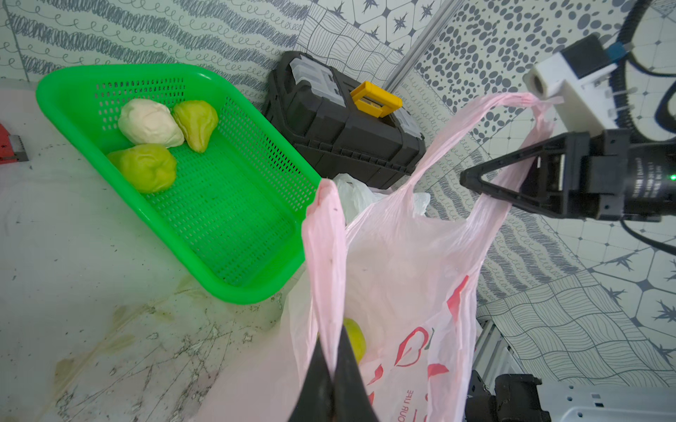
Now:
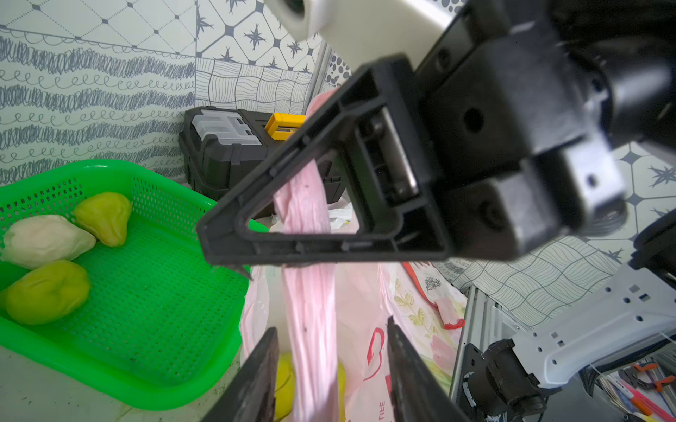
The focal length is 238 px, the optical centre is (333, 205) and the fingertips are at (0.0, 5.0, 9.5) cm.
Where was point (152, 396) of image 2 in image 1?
[212, 282]
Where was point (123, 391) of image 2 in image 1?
[194, 266]
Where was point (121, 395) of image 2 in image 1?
[191, 268]
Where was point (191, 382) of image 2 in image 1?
[237, 290]
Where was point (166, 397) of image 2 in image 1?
[220, 288]
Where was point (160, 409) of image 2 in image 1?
[214, 295]
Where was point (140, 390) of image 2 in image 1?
[205, 272]
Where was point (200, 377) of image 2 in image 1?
[243, 290]
